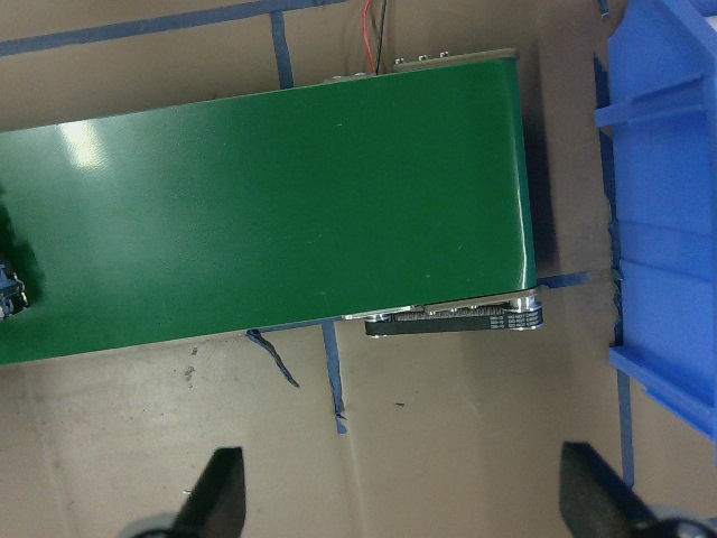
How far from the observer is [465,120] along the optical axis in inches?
13.07

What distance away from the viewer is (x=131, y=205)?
33.6 cm

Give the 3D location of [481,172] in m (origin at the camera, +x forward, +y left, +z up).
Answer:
(0.338, -0.078, 0.063)

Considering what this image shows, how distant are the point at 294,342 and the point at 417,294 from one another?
0.129 meters

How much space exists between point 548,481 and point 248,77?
415 mm

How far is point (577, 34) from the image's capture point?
0.392 meters

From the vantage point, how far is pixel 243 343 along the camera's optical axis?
0.425 m

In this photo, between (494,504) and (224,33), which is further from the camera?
(494,504)

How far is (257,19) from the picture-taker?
385 millimetres

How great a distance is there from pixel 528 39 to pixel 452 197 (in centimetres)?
15.1

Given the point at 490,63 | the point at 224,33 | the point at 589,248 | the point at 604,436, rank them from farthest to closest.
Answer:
the point at 604,436, the point at 589,248, the point at 224,33, the point at 490,63

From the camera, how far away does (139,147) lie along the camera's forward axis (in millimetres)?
330

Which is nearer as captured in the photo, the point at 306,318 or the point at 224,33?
the point at 306,318

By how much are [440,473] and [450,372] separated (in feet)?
0.297

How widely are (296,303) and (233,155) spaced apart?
4.08 inches

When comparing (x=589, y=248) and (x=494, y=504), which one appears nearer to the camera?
(x=589, y=248)

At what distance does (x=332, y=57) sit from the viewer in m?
0.391

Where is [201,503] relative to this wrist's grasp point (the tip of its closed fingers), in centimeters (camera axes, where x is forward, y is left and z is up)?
(-4.5, 4.7, 0.6)

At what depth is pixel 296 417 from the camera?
1.430 feet

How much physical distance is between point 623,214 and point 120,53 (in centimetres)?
39.9

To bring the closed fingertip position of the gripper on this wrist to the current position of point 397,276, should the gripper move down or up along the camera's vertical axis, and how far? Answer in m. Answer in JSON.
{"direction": "up", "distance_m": 0.053}

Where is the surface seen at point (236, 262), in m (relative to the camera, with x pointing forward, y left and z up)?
(0.344, 0.082, 0.004)

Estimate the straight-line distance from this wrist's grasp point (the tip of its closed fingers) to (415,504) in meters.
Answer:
0.328

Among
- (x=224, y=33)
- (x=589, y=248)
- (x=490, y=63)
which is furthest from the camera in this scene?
(x=589, y=248)

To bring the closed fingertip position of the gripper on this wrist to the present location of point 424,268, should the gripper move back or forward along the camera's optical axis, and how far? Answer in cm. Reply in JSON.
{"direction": "forward", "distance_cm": 18.6}

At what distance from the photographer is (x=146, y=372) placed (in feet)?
1.400

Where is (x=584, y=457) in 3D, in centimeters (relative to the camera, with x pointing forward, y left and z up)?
(13.3, -5.7, -4.8)
